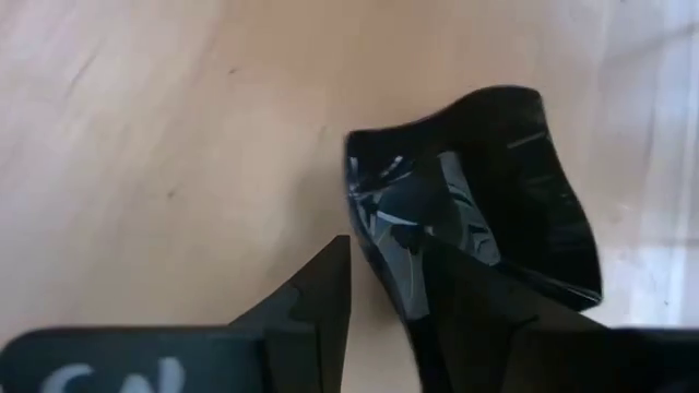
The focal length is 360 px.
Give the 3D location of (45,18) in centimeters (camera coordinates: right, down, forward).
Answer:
(-8.8, -5.1, 10.3)

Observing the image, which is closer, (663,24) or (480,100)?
(480,100)

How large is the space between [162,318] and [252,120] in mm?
69

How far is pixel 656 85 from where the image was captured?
9.00 inches

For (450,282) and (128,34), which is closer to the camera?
(450,282)

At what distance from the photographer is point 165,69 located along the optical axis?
0.114m

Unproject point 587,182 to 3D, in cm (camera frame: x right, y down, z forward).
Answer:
(12.9, -0.6, 19.0)

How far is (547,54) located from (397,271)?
15.8 centimetres

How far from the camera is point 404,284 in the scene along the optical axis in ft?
0.346

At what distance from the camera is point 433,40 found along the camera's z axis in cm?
15.9

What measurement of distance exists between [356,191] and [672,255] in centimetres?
22.2

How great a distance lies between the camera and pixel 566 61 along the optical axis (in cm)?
19.5

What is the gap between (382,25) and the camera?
0.149m

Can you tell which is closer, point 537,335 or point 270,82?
point 537,335

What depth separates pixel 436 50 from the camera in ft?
0.522

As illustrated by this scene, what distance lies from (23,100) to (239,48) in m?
0.064

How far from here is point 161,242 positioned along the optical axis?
0.358 ft

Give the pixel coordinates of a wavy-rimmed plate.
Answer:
(492, 186)
